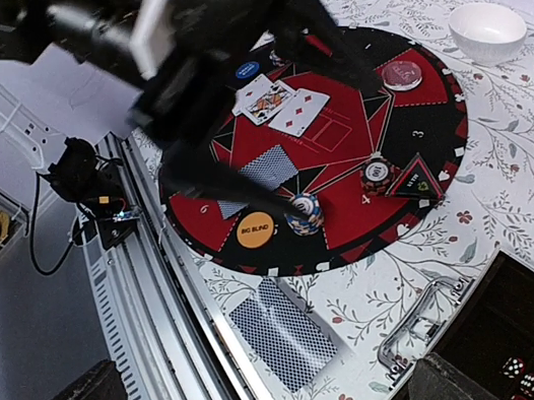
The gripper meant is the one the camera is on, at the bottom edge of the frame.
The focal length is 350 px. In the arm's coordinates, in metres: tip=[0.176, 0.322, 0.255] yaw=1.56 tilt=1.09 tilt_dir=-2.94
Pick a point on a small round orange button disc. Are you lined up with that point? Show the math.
Small round orange button disc: pixel (256, 228)
Spot straight below the gripper: (369, 396)
Gap right in the picture ≈ -0.108 m
Gap up in the picture ≈ 0.206 m
Picture right, in the arm's axes = (cos(yaw), sin(yaw)) = (cos(1.56), sin(1.56)) = (0.011, 1.000)
Picture up, in the arm's axes = (-sin(yaw), cos(yaw)) = (-1.000, 0.011)
Move = gap right × picture right + gap up × picture up = -0.108 × (0.011, 1.000) + 0.206 × (-1.000, 0.011) = (-0.207, -0.106) m
Goal = tip + move = (0.176, 0.322) + (-0.207, -0.106) = (-0.031, 0.216) m
Distance to move = √((-0.207)² + (-0.106)²) = 0.233 m
Lined up (within 0.02 m)? 0.233 ≥ 0.02, so no
